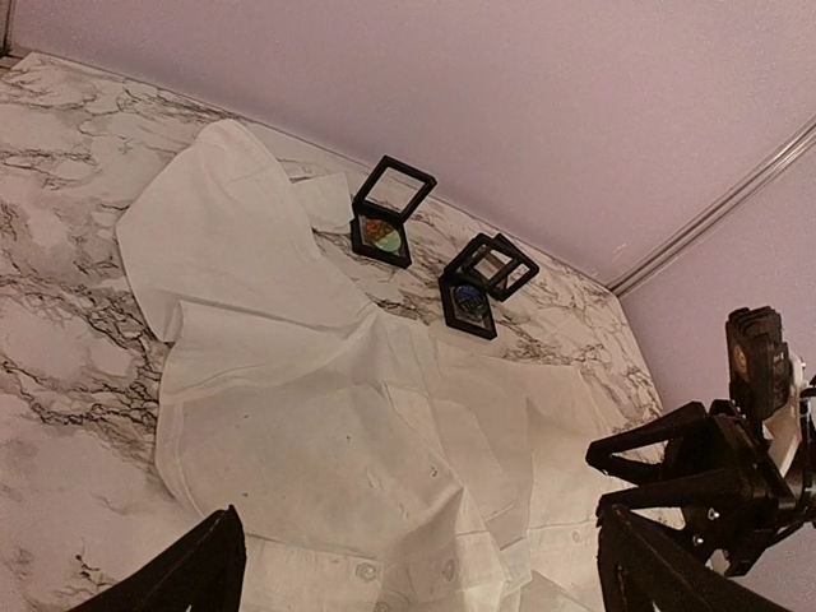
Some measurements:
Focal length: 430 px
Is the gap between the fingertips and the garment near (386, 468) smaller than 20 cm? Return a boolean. True
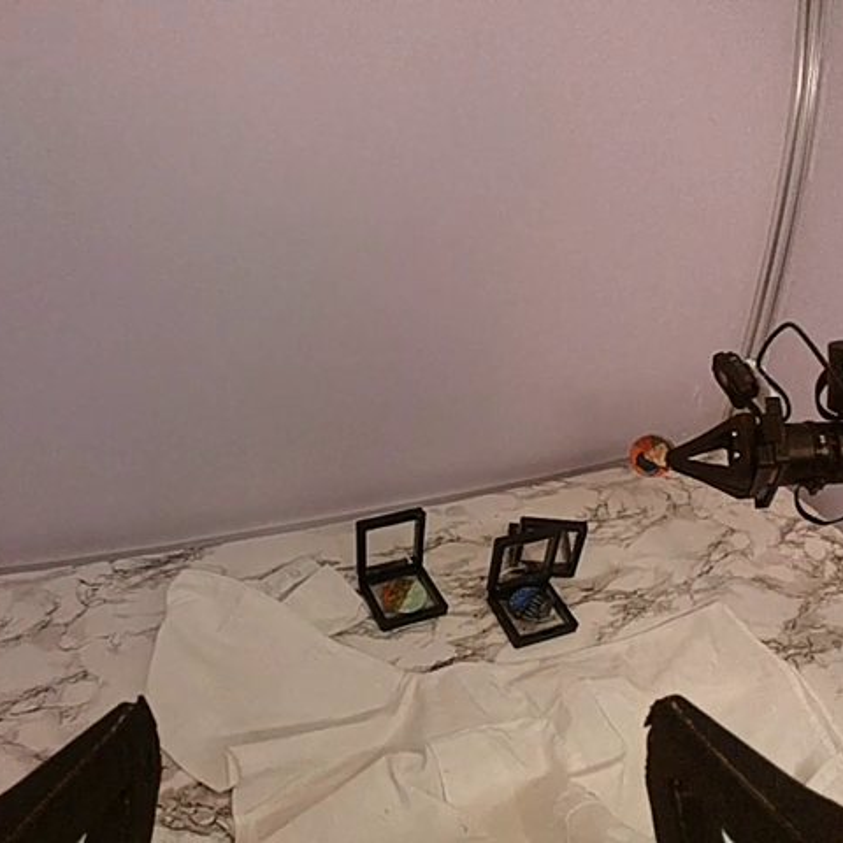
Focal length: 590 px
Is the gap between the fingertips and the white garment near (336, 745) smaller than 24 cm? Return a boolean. False
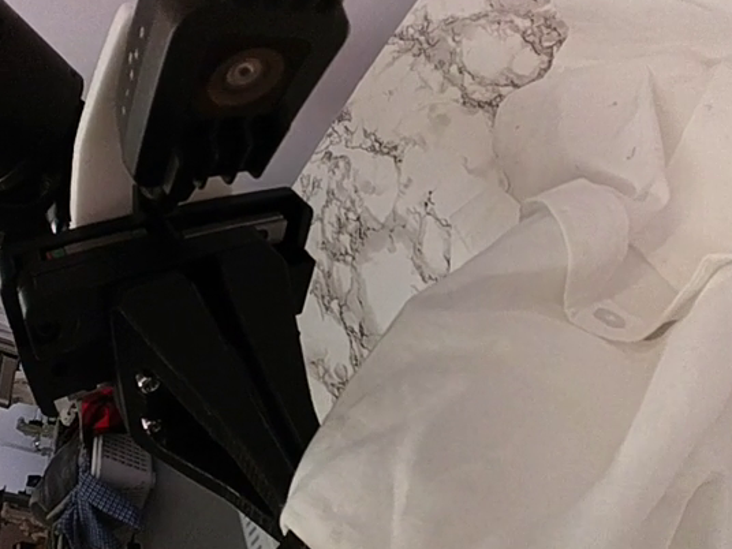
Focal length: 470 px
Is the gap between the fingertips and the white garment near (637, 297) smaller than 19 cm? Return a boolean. True
